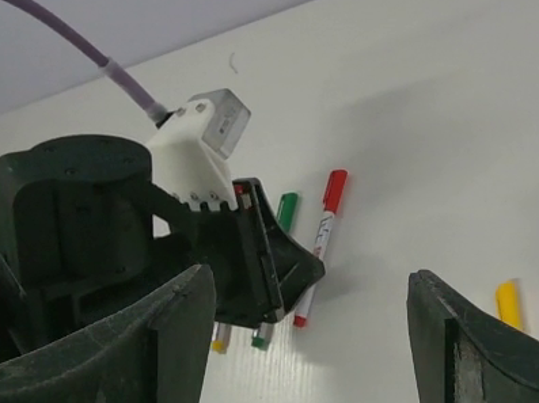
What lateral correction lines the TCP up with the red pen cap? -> 0.002 m to the right to line up with the red pen cap.
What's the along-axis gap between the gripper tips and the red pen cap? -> Around 0.222 m forward.
